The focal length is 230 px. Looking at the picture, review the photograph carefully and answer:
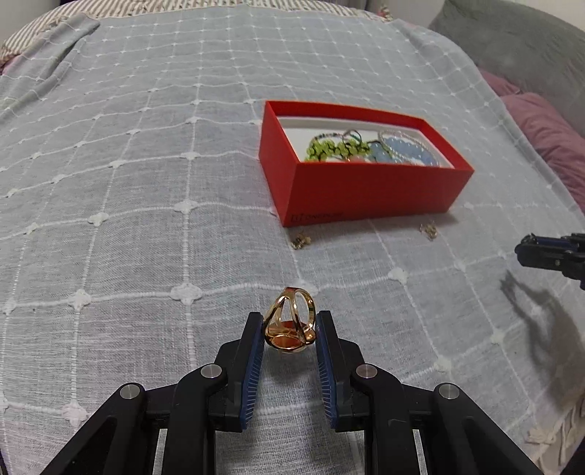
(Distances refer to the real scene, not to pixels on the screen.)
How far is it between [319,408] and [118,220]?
0.580 feet

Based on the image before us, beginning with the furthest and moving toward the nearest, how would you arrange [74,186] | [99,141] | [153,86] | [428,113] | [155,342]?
[428,113] → [153,86] → [99,141] → [74,186] → [155,342]

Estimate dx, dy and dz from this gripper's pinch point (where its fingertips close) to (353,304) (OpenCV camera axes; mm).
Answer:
(38, 2, 26)

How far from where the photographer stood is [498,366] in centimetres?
13.9

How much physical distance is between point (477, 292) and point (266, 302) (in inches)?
6.87

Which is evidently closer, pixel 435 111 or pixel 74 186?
pixel 74 186

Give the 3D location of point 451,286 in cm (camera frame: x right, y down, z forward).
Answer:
(12.5, 3.3, 17.9)

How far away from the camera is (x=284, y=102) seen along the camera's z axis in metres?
0.20

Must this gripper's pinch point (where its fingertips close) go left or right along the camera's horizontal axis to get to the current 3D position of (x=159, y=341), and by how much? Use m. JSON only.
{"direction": "left", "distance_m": 0.069}

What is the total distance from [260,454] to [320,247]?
0.441 ft

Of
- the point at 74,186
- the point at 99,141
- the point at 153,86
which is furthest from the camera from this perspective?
the point at 153,86

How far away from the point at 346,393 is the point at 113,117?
370 mm

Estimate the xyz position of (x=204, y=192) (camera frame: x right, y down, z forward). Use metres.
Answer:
(-0.068, -0.040, 0.193)

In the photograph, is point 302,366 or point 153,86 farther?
point 153,86

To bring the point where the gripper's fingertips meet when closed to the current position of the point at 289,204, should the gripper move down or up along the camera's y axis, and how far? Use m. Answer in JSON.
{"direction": "up", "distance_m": 0.061}

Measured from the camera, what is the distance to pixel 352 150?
195 mm

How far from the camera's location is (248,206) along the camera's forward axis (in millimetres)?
193

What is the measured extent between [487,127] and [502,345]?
0.55 metres

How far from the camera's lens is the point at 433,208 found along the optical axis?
0.23 metres

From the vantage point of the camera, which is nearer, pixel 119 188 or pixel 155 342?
pixel 155 342

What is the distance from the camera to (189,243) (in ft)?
0.53

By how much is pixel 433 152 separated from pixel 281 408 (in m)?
0.25

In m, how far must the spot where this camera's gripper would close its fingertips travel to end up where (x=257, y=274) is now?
0.04

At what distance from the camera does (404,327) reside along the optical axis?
0.494 ft

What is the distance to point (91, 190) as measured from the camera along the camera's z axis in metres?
0.17

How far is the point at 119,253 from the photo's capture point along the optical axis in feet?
0.48

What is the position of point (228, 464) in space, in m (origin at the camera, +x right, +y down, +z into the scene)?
(-0.029, 0.101, 0.087)
